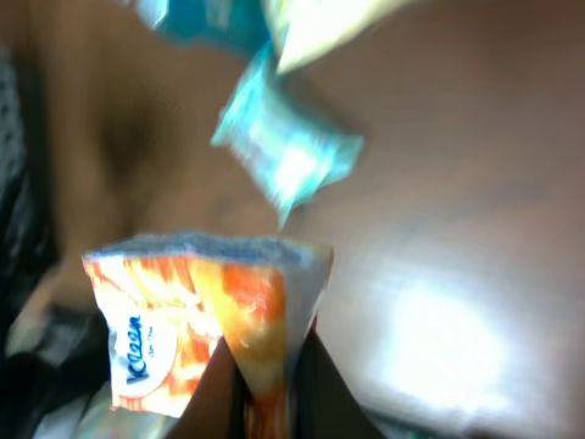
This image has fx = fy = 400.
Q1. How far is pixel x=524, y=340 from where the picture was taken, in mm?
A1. 294mm

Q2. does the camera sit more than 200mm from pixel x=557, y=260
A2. Yes

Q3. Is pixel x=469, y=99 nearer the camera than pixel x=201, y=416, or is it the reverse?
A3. Pixel x=201, y=416

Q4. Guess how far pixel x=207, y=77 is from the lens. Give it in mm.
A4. 393mm

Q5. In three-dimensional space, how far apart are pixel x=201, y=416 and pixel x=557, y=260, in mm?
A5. 288mm

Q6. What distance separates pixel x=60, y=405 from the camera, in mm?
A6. 375mm

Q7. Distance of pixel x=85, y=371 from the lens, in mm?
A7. 401mm

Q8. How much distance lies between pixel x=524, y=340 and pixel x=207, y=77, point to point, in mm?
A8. 354mm

